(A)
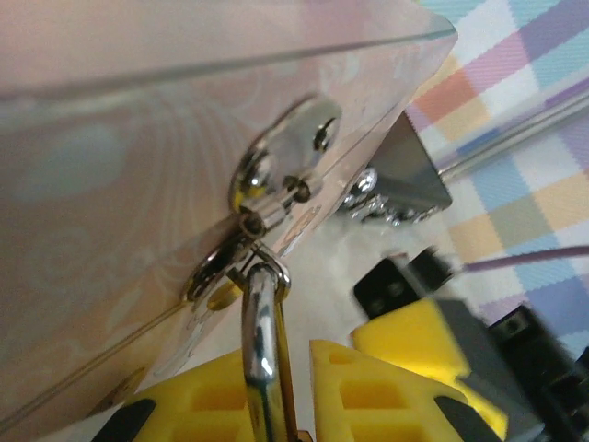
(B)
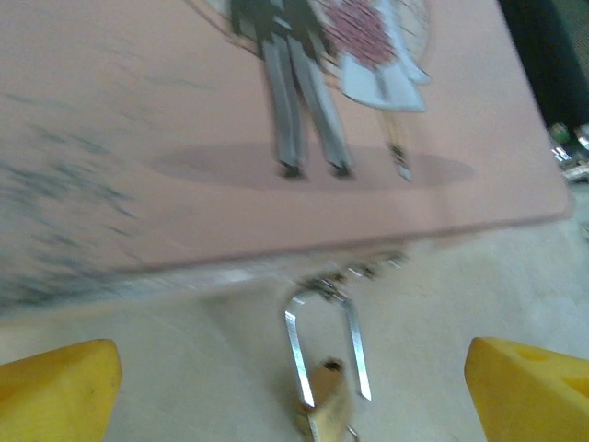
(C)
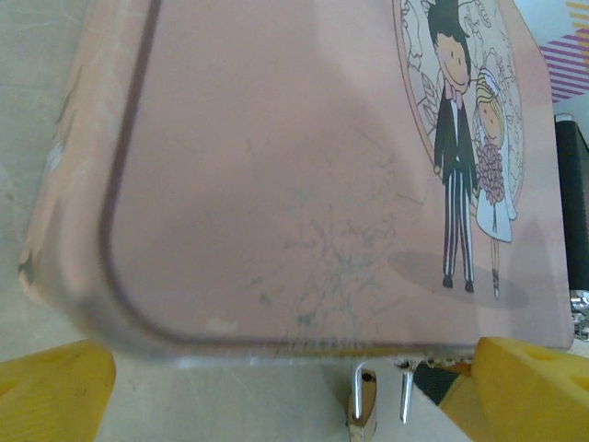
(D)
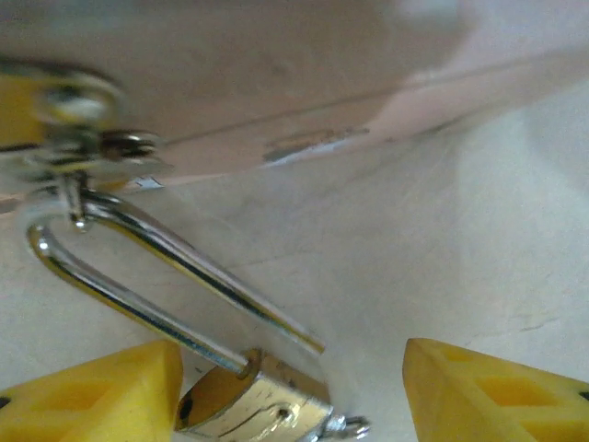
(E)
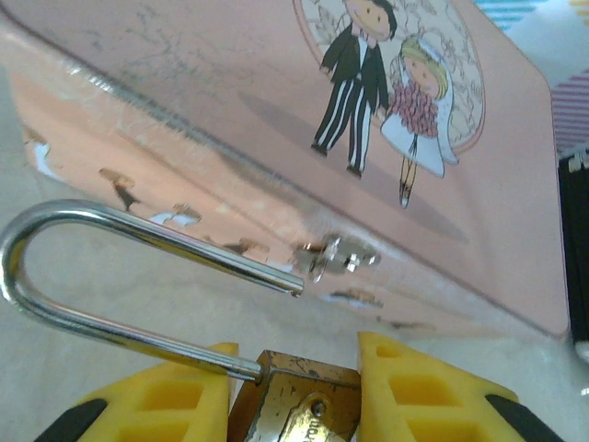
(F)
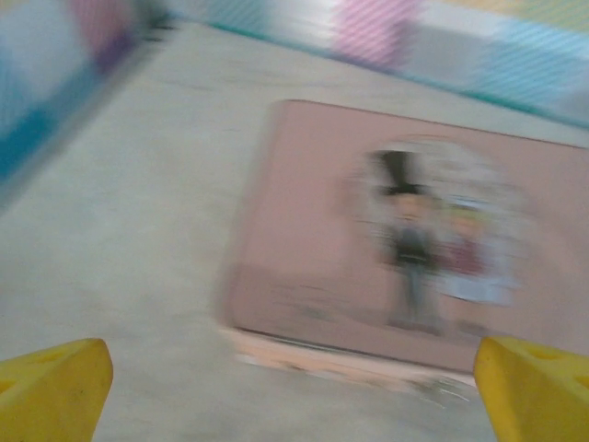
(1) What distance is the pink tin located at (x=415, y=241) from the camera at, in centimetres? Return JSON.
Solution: {"estimate_cm": 21.3}
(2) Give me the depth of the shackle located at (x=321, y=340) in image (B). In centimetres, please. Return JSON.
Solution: {"estimate_cm": 17.1}
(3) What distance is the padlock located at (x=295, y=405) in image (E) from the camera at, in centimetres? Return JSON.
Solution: {"estimate_cm": 7.5}
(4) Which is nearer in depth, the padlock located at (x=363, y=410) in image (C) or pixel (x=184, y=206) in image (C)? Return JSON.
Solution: {"estimate": "pixel (x=184, y=206) in image (C)"}
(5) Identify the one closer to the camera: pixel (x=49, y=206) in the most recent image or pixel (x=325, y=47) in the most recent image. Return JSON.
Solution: {"estimate": "pixel (x=49, y=206) in the most recent image"}
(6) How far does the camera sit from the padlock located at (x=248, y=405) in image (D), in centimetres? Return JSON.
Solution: {"estimate_cm": 8.3}
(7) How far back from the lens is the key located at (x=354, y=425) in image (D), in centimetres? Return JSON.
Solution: {"estimate_cm": 11.1}
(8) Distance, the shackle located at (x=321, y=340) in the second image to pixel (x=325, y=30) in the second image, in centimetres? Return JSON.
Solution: {"estimate_cm": 13.1}
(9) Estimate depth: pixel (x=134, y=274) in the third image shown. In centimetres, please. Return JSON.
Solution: {"estimate_cm": 5.5}
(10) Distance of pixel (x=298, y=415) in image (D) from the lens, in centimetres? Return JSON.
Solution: {"estimate_cm": 8.8}
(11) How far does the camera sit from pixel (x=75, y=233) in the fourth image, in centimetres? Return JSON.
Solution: {"estimate_cm": 9.7}
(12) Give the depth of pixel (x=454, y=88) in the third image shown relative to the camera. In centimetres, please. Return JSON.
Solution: {"estimate_cm": 13.1}
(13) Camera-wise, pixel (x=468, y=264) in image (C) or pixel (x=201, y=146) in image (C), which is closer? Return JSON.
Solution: {"estimate": "pixel (x=201, y=146) in image (C)"}
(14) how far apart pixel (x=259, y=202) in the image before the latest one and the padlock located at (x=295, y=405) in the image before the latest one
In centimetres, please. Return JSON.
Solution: {"estimate_cm": 6.3}
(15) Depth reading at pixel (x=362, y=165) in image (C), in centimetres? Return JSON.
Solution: {"estimate_cm": 9.2}
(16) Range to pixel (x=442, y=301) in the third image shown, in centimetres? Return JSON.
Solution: {"estimate_cm": 11.5}
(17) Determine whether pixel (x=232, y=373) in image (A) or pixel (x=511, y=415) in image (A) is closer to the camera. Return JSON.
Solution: {"estimate": "pixel (x=232, y=373) in image (A)"}
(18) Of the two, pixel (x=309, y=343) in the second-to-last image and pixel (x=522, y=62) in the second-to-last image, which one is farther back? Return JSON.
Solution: {"estimate": "pixel (x=522, y=62) in the second-to-last image"}
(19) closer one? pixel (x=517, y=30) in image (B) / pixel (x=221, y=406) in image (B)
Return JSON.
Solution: {"estimate": "pixel (x=221, y=406) in image (B)"}
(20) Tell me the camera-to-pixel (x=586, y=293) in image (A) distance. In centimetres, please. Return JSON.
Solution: {"estimate_cm": 61.4}
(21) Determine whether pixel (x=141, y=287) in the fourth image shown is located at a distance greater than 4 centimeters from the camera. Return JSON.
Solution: {"estimate": true}
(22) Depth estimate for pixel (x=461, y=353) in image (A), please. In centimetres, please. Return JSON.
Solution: {"estimate_cm": 12.6}
